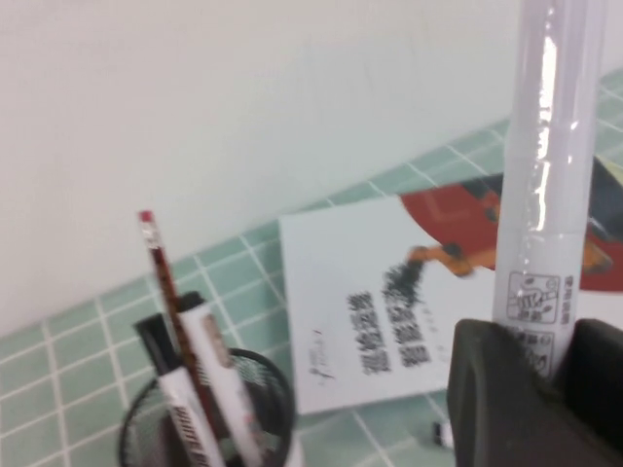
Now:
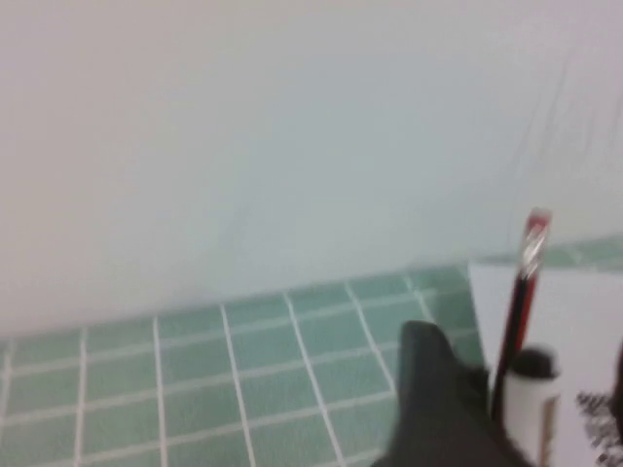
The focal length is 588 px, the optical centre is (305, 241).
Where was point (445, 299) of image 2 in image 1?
[271, 248]
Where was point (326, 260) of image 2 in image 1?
[173, 240]
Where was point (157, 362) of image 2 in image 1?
[52, 352]
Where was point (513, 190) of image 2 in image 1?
[304, 151]
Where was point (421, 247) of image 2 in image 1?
[248, 211]
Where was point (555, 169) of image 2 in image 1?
[332, 127]
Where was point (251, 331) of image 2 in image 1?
[123, 310]
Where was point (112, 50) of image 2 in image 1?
out of view
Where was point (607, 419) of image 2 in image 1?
[367, 312]
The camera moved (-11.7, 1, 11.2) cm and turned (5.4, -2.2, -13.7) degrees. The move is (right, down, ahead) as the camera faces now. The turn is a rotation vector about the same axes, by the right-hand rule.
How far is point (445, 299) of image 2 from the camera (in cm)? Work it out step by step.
Same point in image 1: (271, 248)
Lens distortion: small
With the camera's turn undone = (271, 248) rotated by (-5.4, 2.2, 13.7) degrees = (286, 297)
Shift in x = 286 − 445 = -159 px
Pixels from centre = 286 − 305 = -19 px
Depth = (focal length × move right − pixels from centre × move ahead) / shift = (588 × (-11.7) − (-19) × 11.2) / (-159) = (-6879.6 − (-212.8)) / (-159) = -6666.8 / (-159) = 41.9 cm
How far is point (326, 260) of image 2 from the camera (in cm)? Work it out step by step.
Same point in image 1: (173, 240)
Lens distortion: small
With the camera's turn undone = (173, 240) rotated by (-5.4, 2.2, 13.7) degrees = (193, 266)
Shift in x = 193 − 326 = -133 px
Pixels from centre = 193 − 305 = -112 px
Depth = (focal length × move right − pixels from centre × move ahead) / shift = (588 × (-11.7) − (-112) × 11.2) / (-133) = (-6879.6 − (-1254.4)) / (-133) = -5625.2 / (-133) = 42.3 cm
